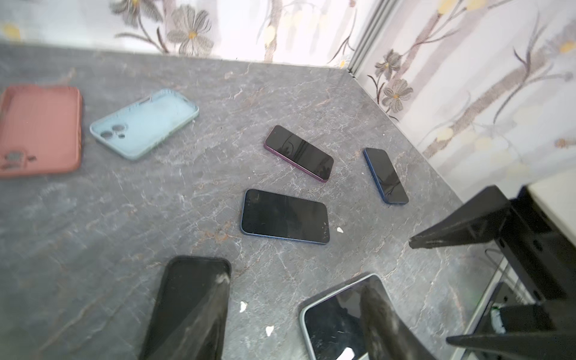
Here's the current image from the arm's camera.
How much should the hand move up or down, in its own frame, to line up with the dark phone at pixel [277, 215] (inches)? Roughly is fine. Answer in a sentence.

The gripper's vertical error to the dark phone at pixel [277, 215], expressed in its own frame, is 4 inches down.

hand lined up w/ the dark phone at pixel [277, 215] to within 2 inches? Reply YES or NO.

NO

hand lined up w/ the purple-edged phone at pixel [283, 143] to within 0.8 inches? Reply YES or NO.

NO

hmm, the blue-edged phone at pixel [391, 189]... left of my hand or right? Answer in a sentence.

The answer is right.

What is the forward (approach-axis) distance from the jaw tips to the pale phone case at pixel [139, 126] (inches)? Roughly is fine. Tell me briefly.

About 10 inches.

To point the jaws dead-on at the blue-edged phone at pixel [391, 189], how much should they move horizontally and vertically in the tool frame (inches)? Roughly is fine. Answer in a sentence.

The gripper should go 9 inches to the right and 5 inches down.

